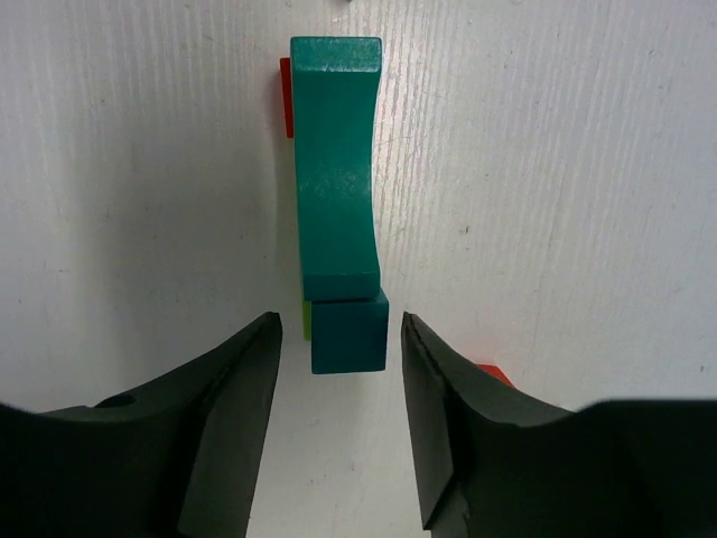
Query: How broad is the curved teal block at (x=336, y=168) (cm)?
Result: 2.3 cm
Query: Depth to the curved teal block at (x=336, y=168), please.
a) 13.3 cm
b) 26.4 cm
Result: a) 13.3 cm
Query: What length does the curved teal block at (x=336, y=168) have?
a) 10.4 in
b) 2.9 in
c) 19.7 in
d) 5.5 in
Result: b) 2.9 in
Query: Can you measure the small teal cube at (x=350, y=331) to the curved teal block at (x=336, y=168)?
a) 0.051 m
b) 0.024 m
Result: a) 0.051 m
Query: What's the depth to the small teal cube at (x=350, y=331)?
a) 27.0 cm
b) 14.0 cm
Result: b) 14.0 cm
